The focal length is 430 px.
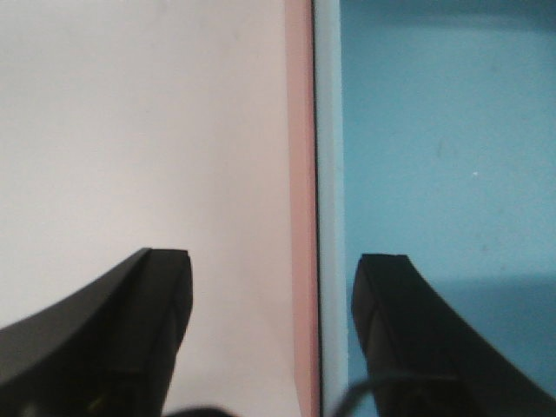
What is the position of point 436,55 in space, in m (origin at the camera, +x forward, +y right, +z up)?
(0.282, 0.110, 0.087)

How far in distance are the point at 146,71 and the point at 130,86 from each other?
1.4 centimetres

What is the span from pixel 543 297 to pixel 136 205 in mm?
268

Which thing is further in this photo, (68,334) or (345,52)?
(345,52)

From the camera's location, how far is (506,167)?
28.3cm

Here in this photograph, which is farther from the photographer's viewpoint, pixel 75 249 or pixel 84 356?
pixel 75 249

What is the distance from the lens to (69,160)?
269mm

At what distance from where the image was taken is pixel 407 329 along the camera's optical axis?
0.270 ft

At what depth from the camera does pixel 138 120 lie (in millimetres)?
274

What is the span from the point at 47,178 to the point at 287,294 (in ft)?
0.549

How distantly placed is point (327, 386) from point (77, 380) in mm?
148

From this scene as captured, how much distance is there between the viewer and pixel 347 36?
0.278 m

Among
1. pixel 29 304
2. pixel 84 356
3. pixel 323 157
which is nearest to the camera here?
pixel 84 356

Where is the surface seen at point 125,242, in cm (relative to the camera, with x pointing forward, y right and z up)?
(27.1, -8.9, -3.4)

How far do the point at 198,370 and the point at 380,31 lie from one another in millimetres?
245

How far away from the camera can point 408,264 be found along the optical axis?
0.107m

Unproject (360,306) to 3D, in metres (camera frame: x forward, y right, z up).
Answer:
(0.106, 0.023, -0.029)

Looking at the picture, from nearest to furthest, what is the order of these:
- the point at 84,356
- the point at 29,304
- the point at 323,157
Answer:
the point at 84,356, the point at 323,157, the point at 29,304

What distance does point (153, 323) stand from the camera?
84mm

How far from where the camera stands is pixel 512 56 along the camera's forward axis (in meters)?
0.288

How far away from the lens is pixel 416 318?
86 millimetres

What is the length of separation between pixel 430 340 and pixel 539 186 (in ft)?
0.838
